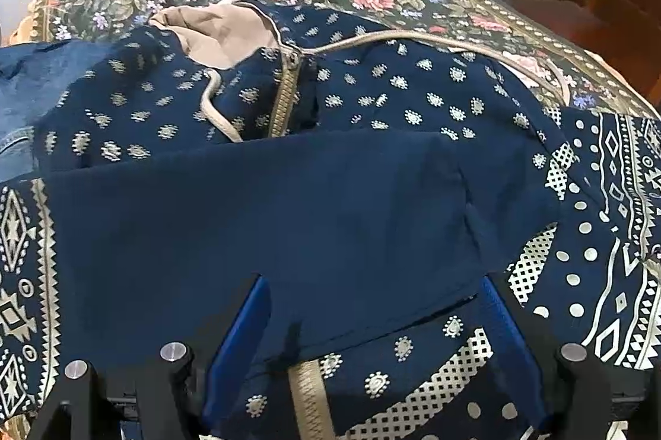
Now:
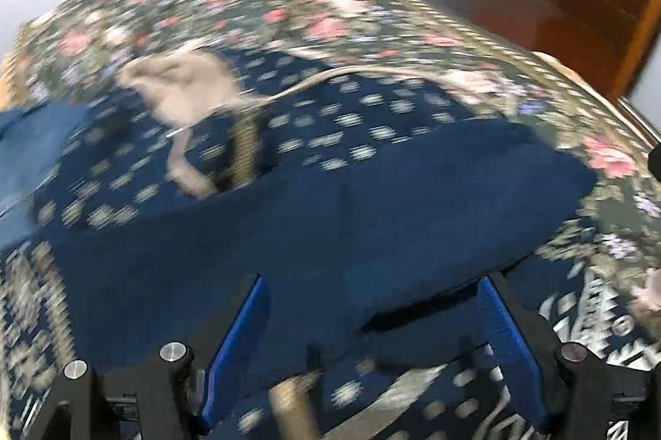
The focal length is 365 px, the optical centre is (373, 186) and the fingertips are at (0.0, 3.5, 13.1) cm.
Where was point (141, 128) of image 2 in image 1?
[171, 67]
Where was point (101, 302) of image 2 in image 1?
[97, 252]
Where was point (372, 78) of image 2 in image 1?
[424, 45]
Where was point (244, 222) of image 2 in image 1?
[268, 182]
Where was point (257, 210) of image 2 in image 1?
[284, 170]
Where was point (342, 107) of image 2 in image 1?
[390, 69]
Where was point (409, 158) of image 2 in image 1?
[461, 130]
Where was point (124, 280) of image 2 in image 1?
[126, 228]
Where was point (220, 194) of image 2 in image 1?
[248, 143]
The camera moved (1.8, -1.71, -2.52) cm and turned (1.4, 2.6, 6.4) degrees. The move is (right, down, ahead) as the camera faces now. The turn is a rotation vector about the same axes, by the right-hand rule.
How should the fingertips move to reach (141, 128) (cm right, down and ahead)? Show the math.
Same point in image 1: (171, 67)
Lens distortion: too large to triangulate
Estimated depth ≈ 25.3 cm
Right of the camera ≈ -19.1 cm
Down from the camera ≈ -4.8 cm
Offset = (right, down, depth) − fingertips = (-19.1, -4.8, 25.3) − (0.0, 3.5, 13.1) = (-19.1, -8.3, 12.2) cm
Between the fingers? no
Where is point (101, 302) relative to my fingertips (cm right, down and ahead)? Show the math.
Same point in image 1: (97, 252)
Lens distortion: too large to triangulate
Estimated depth ≈ 16.6 cm
Right of the camera ≈ -16.4 cm
Down from the camera ≈ 7.0 cm
Offset = (right, down, depth) − fingertips = (-16.4, 7.0, 16.6) − (0.0, 3.5, 13.1) = (-16.4, 3.5, 3.5) cm
Between the fingers? no
